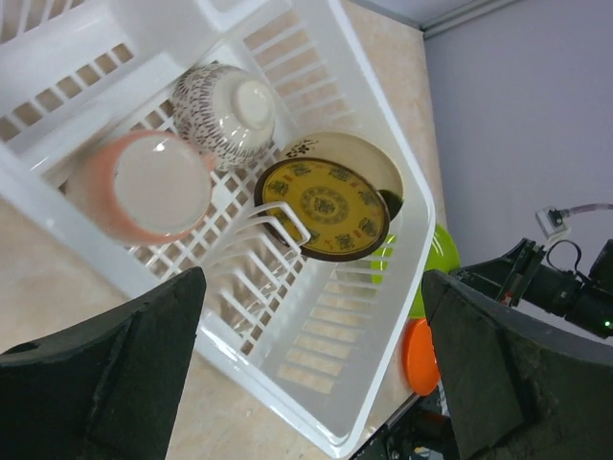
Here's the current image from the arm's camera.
Query: Left/right offset of the brown-yellow plate at [332, 200] with respect to the end effector?
Result: Right 2.0 cm.
Query: From the tips of the fingers, how far is it to the small white patterned bowl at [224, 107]?
Result: 25.9 cm.
Query: Quick check: fingertips to the brown-yellow plate at [332, 200], along the approach axis, how far?
Result: 20.4 cm.
